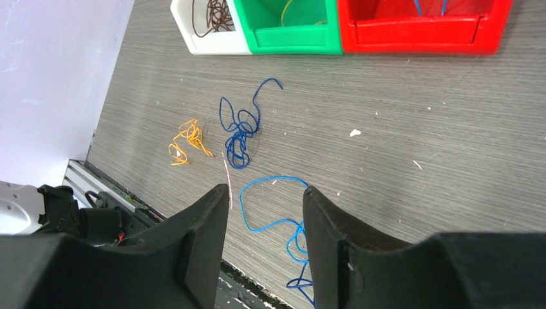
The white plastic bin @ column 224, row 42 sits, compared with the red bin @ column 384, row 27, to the left in the photo.
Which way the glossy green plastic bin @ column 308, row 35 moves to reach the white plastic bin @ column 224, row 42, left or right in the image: left.
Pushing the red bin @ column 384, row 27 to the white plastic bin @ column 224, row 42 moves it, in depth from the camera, farther
